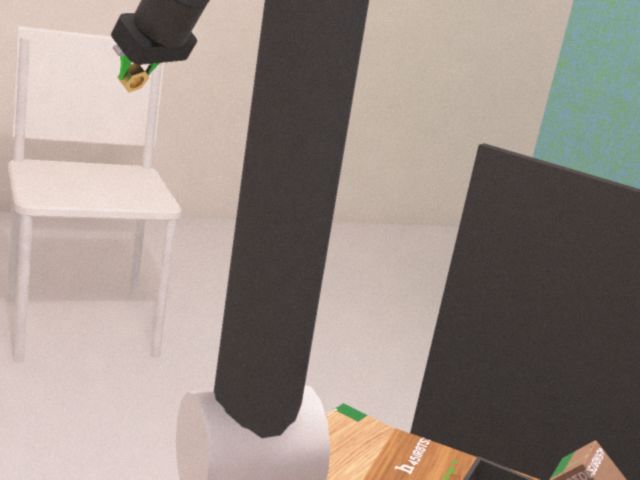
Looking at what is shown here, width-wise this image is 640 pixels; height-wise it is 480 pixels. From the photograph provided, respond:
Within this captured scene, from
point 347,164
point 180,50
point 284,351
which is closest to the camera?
point 284,351

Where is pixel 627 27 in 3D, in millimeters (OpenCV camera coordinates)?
(900, -622, 2508)

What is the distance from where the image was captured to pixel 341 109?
560 mm

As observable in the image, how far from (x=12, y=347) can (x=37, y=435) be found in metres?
0.44

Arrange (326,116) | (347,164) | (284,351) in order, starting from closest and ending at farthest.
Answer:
(326,116) < (284,351) < (347,164)

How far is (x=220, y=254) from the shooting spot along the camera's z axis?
11.002ft

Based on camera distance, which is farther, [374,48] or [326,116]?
[374,48]

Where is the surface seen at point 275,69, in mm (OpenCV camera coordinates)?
(-28, -109, 545)

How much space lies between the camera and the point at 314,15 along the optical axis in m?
0.53

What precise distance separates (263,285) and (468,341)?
0.72 metres

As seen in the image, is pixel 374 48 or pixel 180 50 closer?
pixel 180 50

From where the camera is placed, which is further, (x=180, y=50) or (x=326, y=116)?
(x=180, y=50)

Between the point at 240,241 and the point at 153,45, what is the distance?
474 mm

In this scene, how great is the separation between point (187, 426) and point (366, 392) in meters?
1.92

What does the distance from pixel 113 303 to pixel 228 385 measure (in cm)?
226.4

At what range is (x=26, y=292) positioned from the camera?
2292 mm

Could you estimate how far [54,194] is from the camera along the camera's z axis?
7.596 feet

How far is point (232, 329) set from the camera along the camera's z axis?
607 millimetres

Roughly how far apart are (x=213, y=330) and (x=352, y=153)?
4.599 ft

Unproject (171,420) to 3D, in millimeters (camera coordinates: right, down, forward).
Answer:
(-385, 468, 2220)

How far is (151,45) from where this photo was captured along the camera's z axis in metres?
0.98

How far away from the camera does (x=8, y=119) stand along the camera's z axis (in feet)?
10.71

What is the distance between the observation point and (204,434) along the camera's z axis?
2.003 feet
